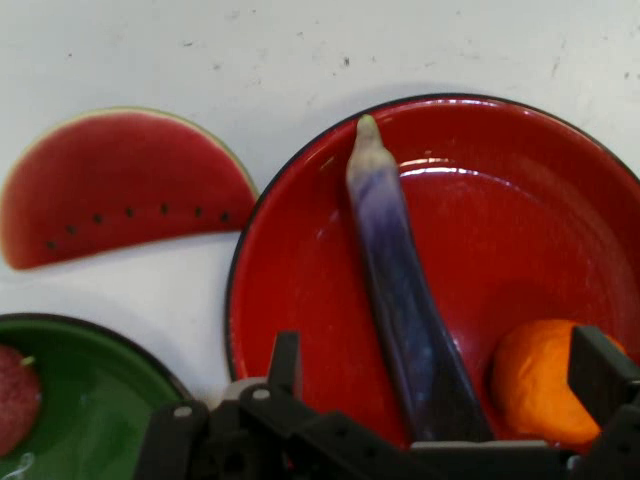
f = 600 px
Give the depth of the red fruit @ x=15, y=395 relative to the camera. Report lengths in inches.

I'd say 12 inches.

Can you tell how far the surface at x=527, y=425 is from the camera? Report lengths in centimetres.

30 centimetres from the camera.

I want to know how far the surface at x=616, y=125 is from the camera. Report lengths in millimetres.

Looks like 377 millimetres.

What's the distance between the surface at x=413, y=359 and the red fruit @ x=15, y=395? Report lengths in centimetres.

It's about 20 centimetres.

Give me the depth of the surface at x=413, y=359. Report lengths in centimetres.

It's about 31 centimetres away.

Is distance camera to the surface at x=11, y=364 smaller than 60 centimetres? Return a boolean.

true

